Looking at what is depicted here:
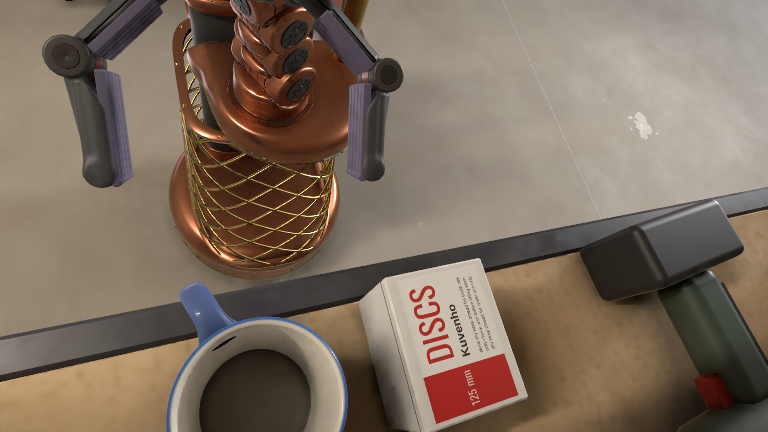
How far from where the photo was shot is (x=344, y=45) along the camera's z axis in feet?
0.625

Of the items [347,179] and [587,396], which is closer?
[587,396]

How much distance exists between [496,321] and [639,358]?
19.0 cm

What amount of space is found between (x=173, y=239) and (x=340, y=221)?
59.1 cm

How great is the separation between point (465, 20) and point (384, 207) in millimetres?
1242

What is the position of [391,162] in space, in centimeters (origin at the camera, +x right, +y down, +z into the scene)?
(3.2, -22.8, 188.7)

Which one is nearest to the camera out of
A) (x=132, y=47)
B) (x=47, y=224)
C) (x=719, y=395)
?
(x=719, y=395)

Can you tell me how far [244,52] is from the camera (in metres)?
0.824

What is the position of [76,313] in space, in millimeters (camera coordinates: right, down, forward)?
(-940, 298, 1352)

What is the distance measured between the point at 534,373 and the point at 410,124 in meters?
1.730

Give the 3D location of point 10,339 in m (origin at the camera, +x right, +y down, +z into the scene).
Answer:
(-0.223, 0.074, 0.264)

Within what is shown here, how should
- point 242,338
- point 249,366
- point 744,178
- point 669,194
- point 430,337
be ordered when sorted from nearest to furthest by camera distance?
1. point 242,338
2. point 430,337
3. point 249,366
4. point 669,194
5. point 744,178

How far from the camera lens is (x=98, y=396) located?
10.42 inches

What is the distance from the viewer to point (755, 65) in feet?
9.944

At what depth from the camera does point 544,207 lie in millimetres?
2029

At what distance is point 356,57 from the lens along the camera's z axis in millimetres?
193

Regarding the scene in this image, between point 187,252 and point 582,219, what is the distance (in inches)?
66.78

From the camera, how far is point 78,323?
0.278 metres

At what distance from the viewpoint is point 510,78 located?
229.3cm

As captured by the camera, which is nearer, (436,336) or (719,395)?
(436,336)

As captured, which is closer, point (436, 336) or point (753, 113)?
point (436, 336)

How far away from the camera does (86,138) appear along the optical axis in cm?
16.6

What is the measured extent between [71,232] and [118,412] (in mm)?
1449
